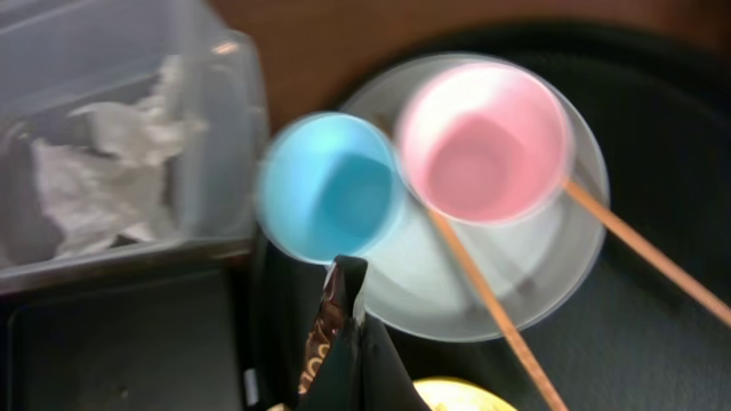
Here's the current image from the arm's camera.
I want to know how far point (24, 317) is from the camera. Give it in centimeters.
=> ~34.0 cm
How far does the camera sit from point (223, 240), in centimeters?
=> ~25.0 cm
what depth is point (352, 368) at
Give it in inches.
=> ~2.7 in
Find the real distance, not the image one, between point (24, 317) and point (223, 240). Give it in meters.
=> ~0.250 m
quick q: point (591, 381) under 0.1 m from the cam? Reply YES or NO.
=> NO
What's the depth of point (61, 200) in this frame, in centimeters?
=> ~31.5 cm
